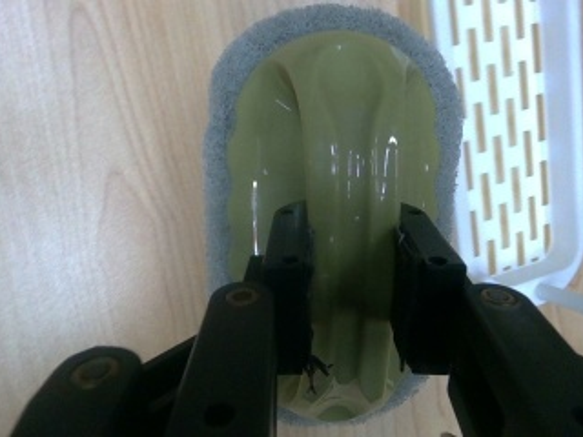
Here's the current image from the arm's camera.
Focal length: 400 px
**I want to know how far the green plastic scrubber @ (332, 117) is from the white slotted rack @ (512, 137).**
13.6 cm

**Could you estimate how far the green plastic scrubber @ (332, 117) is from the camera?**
8.6 cm

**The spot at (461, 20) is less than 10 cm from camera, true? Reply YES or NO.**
NO

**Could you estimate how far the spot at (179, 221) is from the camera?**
16.0 cm

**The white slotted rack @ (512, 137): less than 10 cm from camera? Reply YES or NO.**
NO

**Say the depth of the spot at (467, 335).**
7.0 cm

